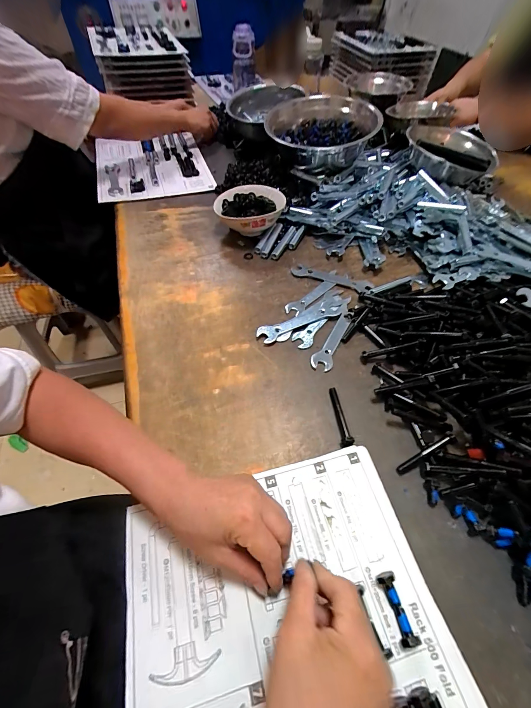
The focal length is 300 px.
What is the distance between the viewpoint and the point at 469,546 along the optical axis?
0.33 meters

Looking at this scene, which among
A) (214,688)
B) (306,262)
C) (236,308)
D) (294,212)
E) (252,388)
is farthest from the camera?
(294,212)

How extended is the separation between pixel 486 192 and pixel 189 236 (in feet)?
2.62

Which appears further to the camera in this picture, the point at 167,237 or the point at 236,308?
the point at 167,237

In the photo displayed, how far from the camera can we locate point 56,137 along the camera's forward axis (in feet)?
2.08

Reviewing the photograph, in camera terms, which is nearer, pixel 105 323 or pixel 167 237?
pixel 167 237

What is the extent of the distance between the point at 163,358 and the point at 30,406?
182mm

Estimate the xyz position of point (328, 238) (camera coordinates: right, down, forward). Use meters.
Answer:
(0.136, -0.248, 0.654)

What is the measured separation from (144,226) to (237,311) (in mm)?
321

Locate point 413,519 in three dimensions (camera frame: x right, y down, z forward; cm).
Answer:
(16.6, 18.5, 34.0)

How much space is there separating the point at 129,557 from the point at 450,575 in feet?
1.07

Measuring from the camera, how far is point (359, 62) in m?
1.55

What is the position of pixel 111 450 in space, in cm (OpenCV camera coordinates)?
(-14.9, 9.3, 29.3)

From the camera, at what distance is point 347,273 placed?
589 millimetres

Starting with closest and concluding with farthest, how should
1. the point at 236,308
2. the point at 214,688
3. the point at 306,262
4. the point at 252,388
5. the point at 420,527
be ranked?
the point at 214,688, the point at 420,527, the point at 252,388, the point at 236,308, the point at 306,262

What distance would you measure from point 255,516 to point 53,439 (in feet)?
0.69

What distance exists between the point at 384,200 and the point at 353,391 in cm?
46.0

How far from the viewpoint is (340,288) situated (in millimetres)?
564

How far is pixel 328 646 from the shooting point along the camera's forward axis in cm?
20.6

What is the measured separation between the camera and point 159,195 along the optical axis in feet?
2.41

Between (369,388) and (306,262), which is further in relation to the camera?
(306,262)

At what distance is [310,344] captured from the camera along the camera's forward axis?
0.48 m

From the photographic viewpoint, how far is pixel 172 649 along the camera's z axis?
0.864 ft
